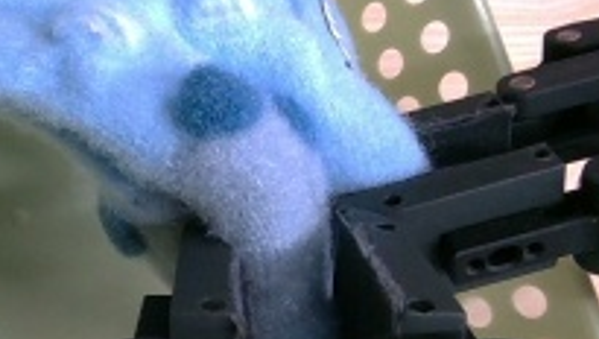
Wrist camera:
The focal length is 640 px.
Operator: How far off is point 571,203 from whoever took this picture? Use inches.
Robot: 4.6
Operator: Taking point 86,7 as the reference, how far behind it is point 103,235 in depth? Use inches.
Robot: 3.3
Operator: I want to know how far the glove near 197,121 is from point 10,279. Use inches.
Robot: 3.9
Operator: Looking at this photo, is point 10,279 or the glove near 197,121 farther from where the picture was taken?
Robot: point 10,279
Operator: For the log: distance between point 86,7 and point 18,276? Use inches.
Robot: 3.6
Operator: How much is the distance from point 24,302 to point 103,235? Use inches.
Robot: 1.2
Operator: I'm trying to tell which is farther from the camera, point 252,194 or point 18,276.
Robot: point 18,276
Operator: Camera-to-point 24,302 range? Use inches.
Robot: 6.1
